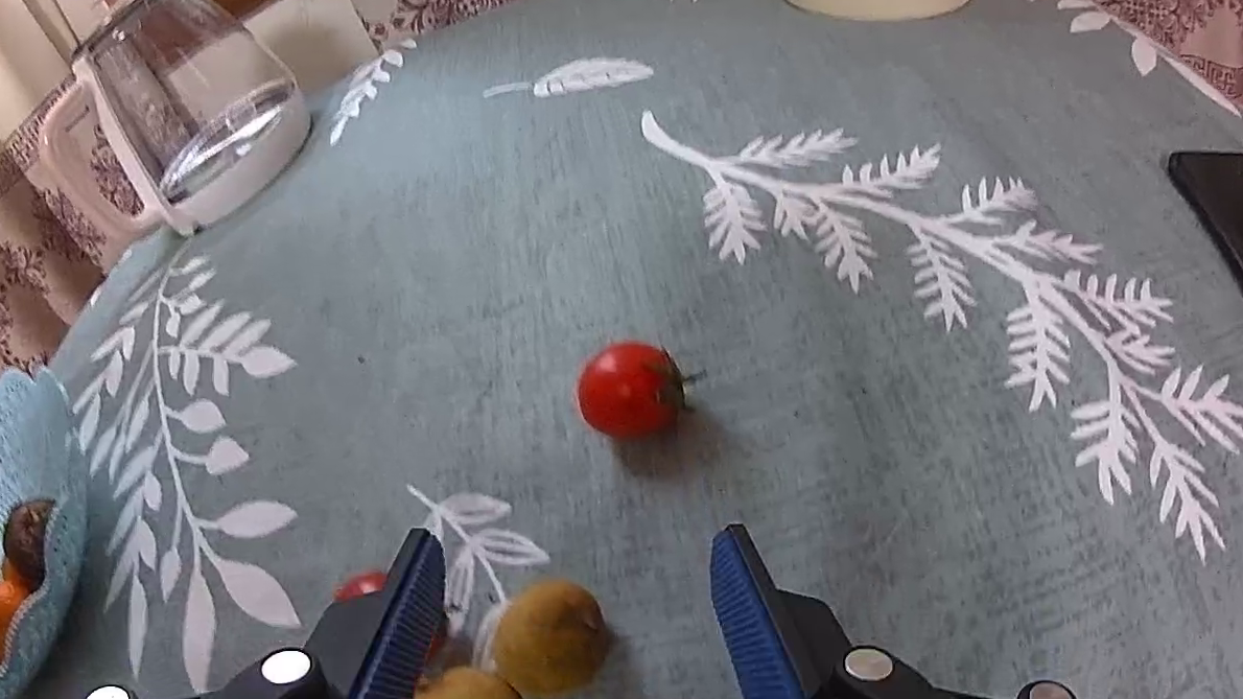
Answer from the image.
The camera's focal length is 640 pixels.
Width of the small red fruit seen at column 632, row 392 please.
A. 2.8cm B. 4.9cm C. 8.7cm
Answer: A
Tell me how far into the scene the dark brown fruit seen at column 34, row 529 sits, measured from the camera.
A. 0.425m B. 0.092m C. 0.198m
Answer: C
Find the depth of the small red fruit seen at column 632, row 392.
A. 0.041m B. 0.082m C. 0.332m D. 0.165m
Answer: D
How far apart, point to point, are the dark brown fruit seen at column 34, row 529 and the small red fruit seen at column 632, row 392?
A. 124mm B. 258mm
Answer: B
